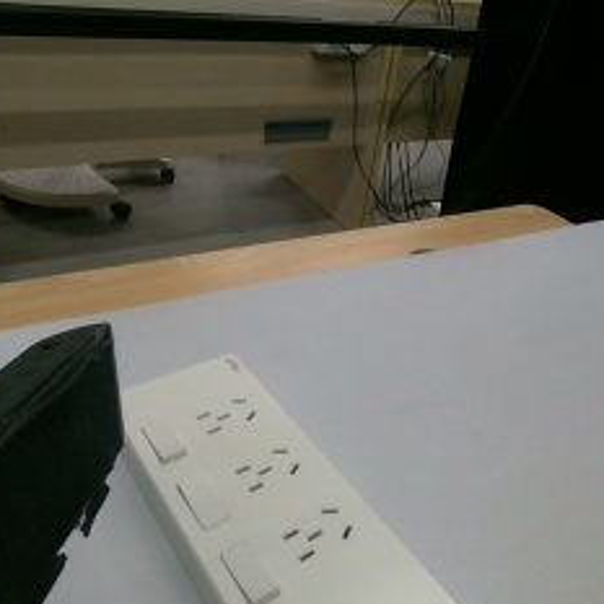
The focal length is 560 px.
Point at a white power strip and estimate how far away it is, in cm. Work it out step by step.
Position in the image: (294, 556)
Edge pixels: (199, 592), (336, 469)
Apparent size = √((336 − 199)² + (592 − 469)²) = 184 px
Real size ≈ 8.9 cm
Distance from the camera = focal length × real size / apparent size = 560 × 8.9 / 184 = 27.1 cm
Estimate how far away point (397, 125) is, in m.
1.739
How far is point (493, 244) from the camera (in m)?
0.594
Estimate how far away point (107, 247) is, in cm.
165.1
